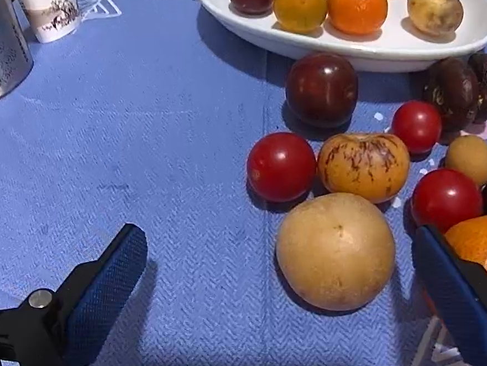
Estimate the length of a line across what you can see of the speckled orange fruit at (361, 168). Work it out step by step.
True size ≈ 3.9 cm
Endpoints: (317, 168), (409, 168)
Size in pixels = 409 − 317 = 92 px
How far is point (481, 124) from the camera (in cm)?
19.0
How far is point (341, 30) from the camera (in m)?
0.23
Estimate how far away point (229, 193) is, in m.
0.16
